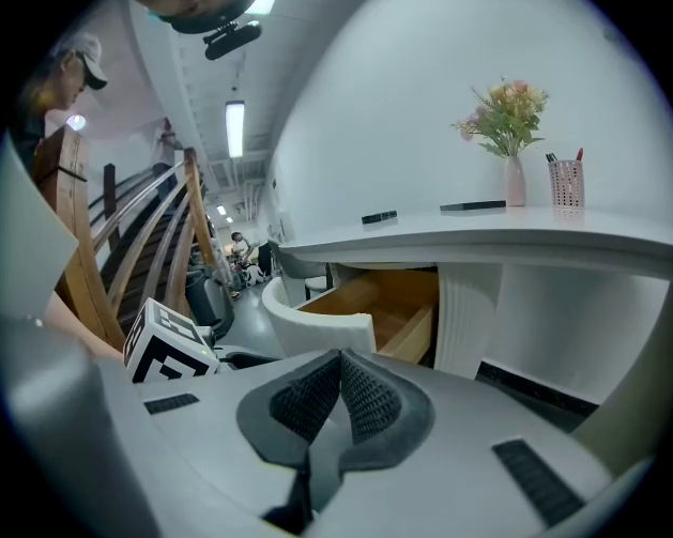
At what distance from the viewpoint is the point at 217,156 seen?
2.25 m

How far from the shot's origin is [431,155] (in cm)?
52.3

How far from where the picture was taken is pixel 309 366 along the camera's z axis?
83 mm

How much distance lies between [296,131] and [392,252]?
203.8 cm

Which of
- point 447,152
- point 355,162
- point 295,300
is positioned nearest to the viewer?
point 447,152

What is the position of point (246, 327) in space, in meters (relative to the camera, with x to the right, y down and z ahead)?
(-1.030, 0.675, 1.664)

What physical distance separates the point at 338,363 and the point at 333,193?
1338mm

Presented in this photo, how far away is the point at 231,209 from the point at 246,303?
312.8 cm

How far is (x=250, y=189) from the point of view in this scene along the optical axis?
375.2 cm

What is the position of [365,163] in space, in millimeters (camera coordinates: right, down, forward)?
(169, -627, 847)

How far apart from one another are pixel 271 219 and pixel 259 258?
1.05 meters

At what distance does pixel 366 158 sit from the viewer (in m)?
0.83

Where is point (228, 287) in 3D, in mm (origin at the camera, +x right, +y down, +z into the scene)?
(-1914, 324, 2560)

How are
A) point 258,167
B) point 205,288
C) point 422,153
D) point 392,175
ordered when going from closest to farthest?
point 422,153 → point 392,175 → point 205,288 → point 258,167

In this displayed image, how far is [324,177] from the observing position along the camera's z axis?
127.4 centimetres

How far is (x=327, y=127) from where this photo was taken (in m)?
1.00

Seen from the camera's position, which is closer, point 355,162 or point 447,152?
point 447,152

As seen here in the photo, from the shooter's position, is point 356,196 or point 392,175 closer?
point 392,175

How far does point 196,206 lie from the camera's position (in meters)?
1.77

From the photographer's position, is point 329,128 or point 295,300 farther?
point 295,300

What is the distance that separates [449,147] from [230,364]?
2.817 ft

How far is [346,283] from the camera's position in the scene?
406mm

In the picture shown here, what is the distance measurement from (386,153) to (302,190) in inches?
52.21
